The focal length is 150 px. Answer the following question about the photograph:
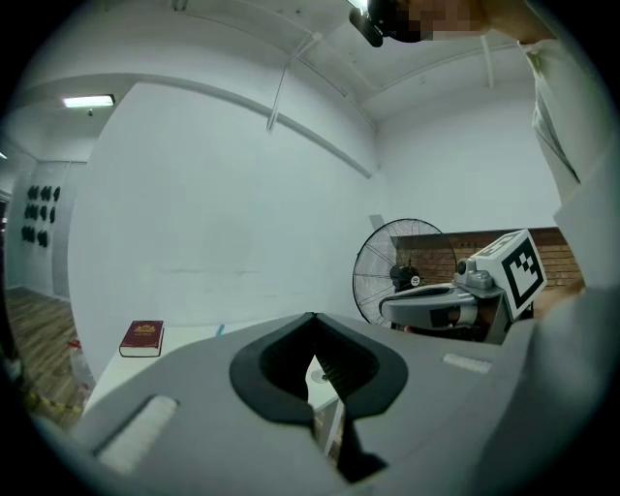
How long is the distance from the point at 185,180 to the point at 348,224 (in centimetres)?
118.8

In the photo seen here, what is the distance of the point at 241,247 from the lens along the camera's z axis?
2.338ft

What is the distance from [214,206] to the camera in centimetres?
62.5

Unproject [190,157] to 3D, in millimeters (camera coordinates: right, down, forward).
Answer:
(-592, -439, 530)

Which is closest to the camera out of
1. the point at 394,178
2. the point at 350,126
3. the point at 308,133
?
the point at 308,133

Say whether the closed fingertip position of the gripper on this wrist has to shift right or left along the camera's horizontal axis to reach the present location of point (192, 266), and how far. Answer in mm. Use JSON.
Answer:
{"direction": "left", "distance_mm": 552}

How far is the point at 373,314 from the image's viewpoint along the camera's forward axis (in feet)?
2.658

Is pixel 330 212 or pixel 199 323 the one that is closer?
pixel 199 323

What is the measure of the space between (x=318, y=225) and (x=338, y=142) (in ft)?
2.666

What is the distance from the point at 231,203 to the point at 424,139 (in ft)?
6.527

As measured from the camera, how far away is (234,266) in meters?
0.688

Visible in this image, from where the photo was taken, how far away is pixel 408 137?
4.274 ft

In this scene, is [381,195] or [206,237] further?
[381,195]

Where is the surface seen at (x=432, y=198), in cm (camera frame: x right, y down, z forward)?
(118.0, -47.1, 114.3)

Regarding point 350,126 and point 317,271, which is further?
point 350,126

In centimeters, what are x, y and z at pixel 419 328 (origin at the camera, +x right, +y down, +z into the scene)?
(12.5, 9.5, 13.2)

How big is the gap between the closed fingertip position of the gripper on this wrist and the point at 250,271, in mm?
713

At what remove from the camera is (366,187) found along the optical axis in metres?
1.509

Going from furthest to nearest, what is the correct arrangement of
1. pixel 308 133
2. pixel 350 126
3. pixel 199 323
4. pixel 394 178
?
pixel 394 178 > pixel 350 126 > pixel 308 133 > pixel 199 323

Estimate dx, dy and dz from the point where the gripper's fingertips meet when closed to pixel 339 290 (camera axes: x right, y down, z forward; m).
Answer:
(0.230, 0.312, 1.068)

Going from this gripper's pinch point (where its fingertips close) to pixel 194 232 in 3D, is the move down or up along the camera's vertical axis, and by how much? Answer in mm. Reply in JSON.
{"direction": "up", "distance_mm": 116}

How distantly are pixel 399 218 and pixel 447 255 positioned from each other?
0.597 metres

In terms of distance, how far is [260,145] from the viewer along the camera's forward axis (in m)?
0.763

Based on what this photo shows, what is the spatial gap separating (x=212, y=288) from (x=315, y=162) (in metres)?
1.082

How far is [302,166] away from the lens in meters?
0.964

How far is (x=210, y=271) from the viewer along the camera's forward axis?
2.009 feet

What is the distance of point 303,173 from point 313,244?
1.663ft
